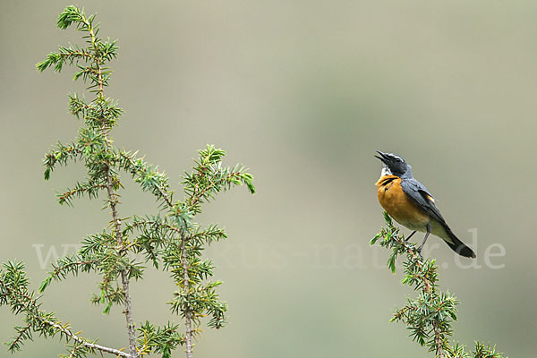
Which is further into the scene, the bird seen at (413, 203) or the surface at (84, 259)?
the bird seen at (413, 203)
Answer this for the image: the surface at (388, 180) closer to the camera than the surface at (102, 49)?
no
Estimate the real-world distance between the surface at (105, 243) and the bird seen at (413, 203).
34.8 cm
